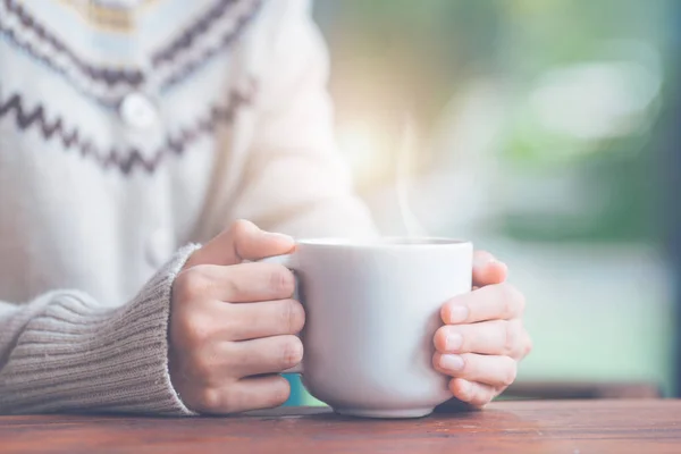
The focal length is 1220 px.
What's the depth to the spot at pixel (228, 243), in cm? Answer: The distance from the camera to the spot at pixel (228, 243) is 65.1 cm.
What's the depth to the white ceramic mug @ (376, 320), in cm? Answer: The distance from the camera to the white ceramic mug @ (376, 320) is 60.7 cm.
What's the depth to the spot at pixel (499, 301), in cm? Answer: The distance from the camera to the spot at pixel (499, 301) is 66.0 cm.
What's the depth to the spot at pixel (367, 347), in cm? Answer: The distance from the camera to the spot at pixel (367, 347) is 60.9 cm.
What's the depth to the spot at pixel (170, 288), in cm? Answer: The distance from the camera to the spot at pixel (170, 288) is 63.4 cm.
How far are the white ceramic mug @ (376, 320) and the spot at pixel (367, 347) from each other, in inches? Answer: From the white ceramic mug @ (376, 320) to the spot at pixel (367, 347) it is 0.6 in.
